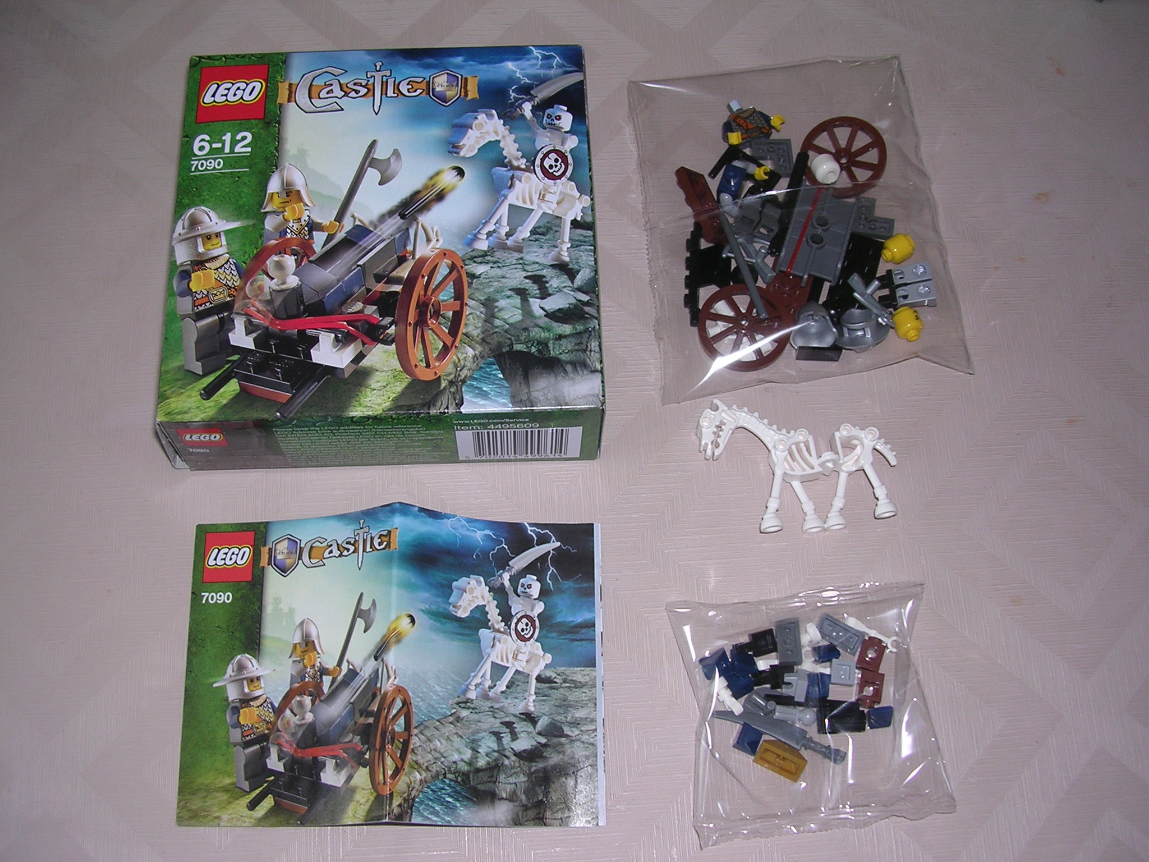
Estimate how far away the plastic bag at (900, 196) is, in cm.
47.3
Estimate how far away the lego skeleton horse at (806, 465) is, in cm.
43.8
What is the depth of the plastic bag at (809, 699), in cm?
40.3
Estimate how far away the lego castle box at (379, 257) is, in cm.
45.2
